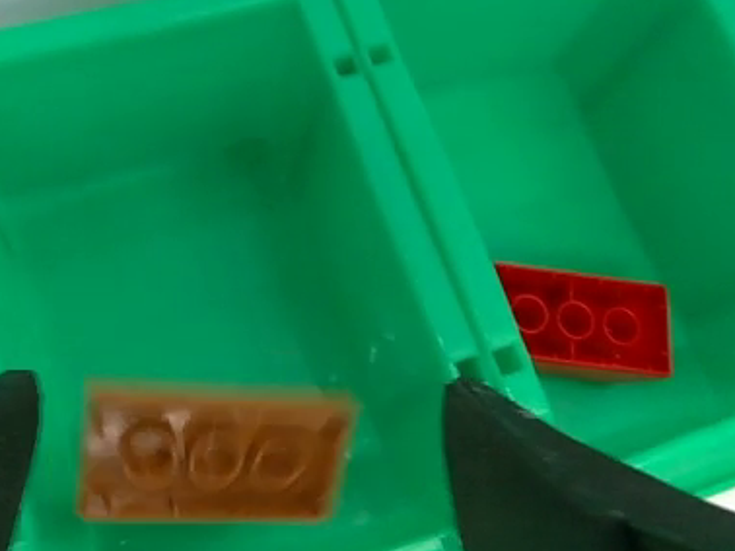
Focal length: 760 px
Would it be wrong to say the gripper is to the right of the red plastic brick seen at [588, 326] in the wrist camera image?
yes
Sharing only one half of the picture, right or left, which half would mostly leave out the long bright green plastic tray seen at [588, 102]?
left
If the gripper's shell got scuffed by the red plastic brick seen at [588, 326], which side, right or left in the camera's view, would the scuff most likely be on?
right
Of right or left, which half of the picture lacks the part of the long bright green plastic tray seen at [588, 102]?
left
